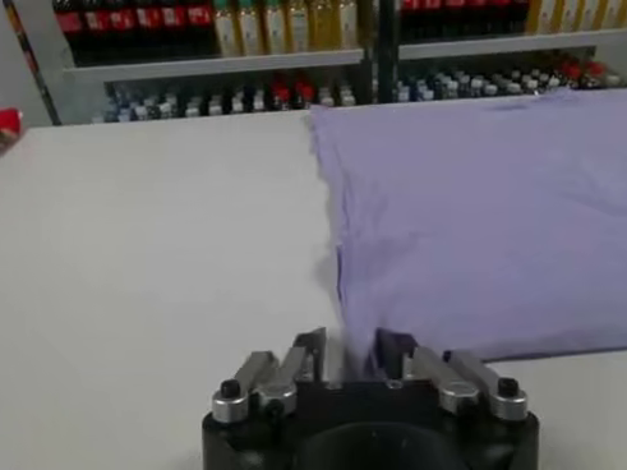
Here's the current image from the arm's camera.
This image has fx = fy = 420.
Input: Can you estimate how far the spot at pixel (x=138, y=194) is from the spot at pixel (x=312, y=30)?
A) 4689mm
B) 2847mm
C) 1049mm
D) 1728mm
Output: C) 1049mm
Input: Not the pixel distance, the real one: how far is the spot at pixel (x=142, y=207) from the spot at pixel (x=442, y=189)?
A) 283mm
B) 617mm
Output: A) 283mm
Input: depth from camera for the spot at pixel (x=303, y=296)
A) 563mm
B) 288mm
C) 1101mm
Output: B) 288mm
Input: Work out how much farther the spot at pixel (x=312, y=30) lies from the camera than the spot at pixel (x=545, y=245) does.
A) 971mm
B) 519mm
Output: A) 971mm
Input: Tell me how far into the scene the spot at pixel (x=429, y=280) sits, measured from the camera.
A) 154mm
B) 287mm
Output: B) 287mm
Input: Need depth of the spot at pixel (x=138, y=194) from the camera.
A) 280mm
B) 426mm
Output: B) 426mm
